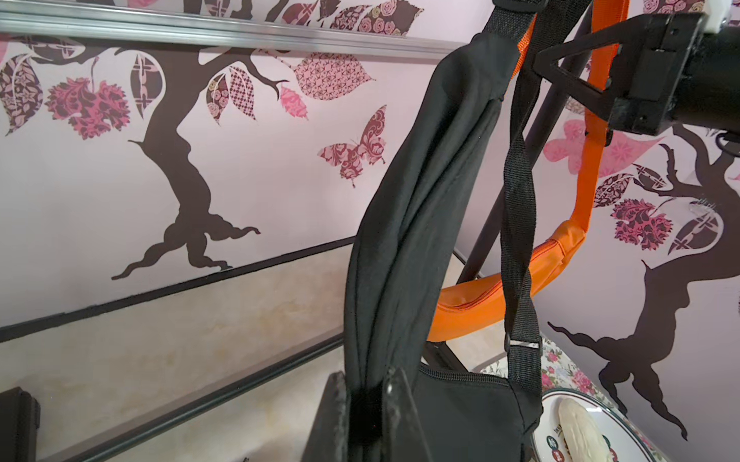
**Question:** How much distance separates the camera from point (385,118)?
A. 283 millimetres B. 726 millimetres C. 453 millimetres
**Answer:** B.

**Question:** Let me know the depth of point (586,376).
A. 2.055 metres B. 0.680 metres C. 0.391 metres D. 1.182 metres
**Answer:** B.

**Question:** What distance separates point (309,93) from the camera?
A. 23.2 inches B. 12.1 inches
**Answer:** A.

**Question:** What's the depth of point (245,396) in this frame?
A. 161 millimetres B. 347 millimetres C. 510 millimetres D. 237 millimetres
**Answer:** C.

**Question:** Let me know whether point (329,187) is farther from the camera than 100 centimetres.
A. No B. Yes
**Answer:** A.

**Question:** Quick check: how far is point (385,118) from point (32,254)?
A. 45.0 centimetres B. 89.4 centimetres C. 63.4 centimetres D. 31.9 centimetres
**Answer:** C.

